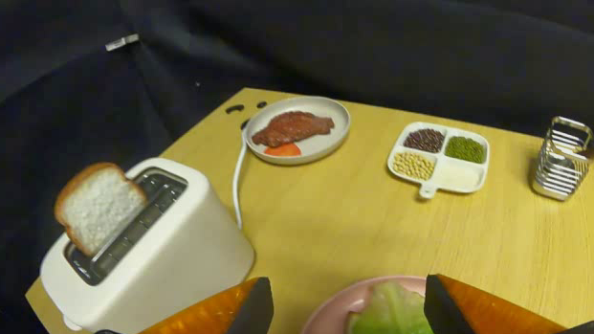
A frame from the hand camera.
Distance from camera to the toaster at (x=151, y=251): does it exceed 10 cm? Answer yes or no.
Yes.
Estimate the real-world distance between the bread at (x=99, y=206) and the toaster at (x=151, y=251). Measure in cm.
Looks like 8.2 cm.
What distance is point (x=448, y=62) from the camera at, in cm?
The depth is 53.4 cm.
